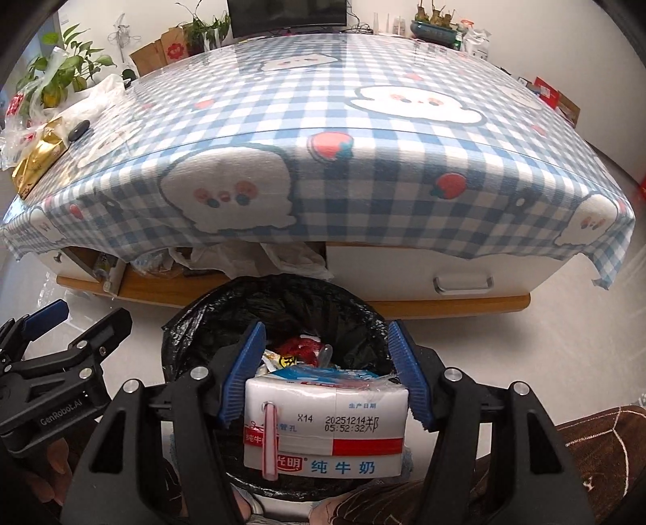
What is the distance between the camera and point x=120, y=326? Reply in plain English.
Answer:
It's 4.2 in away.
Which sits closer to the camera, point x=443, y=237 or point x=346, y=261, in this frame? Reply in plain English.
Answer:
Point x=443, y=237, by the look of it.
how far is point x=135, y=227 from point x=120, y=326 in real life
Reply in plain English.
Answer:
Around 4.9 in, point to point.
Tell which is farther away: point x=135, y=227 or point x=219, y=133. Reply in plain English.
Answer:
Point x=135, y=227, I'd say.
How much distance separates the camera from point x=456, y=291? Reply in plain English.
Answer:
12.8 in from the camera.
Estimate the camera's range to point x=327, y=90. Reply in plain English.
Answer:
About 7.1 in from the camera.
